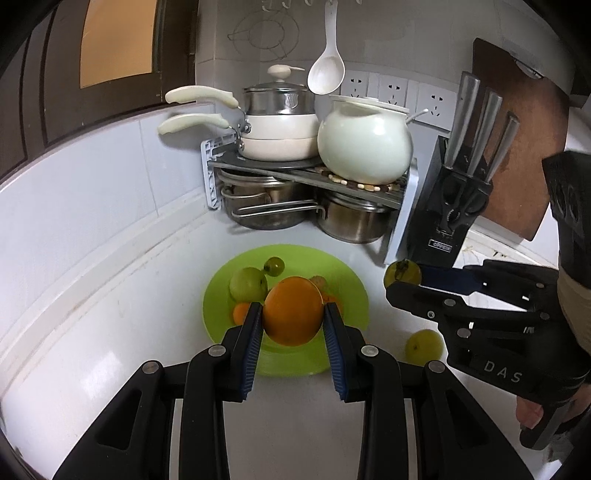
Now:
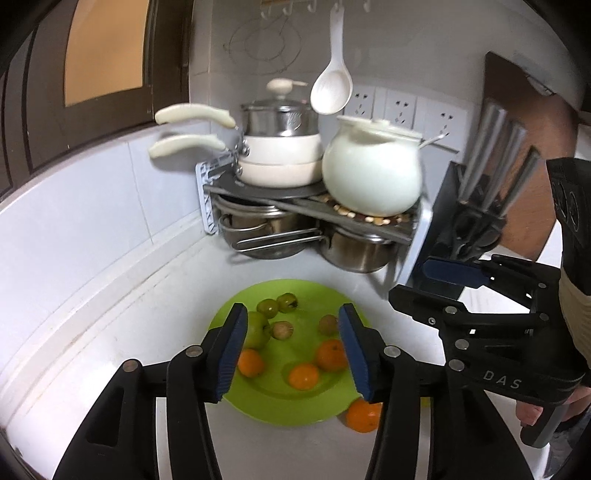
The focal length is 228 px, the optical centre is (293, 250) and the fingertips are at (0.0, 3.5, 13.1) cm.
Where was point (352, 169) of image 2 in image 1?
[344, 140]
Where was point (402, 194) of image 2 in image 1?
[391, 162]
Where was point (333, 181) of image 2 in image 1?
[327, 151]
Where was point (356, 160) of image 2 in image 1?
[348, 131]
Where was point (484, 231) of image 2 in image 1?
[471, 195]
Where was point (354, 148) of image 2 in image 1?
[345, 121]
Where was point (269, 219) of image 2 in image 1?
[268, 189]
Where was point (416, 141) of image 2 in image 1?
[404, 114]
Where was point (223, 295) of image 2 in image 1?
[223, 260]
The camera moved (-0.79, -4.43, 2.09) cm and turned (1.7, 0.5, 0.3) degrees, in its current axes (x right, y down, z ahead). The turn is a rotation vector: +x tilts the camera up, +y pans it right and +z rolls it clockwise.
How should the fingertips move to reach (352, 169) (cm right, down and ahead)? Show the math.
Match in image 1: (344, 140)
Lens distortion: too large to triangulate
Depth by eye ≈ 26.9 cm
Right of the camera ≈ 7.5 cm
Down from the camera ≈ -10.3 cm
From the fingertips = (right, down, depth) − fingertips = (7.5, -10.3, 26.9) − (0.0, 3.5, 13.1) = (7.5, -13.8, 13.8) cm
Between the fingers? no
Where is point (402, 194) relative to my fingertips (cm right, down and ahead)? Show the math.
Match in image 1: (391, 162)
Lens distortion: too large to triangulate
Depth by eye ≈ 26.8 cm
Right of the camera ≈ 14.3 cm
Down from the camera ≈ -7.4 cm
From the fingertips = (right, down, depth) − fingertips = (14.3, -7.4, 26.8) − (0.0, 3.5, 13.1) = (14.3, -10.9, 13.7) cm
Between the fingers? no
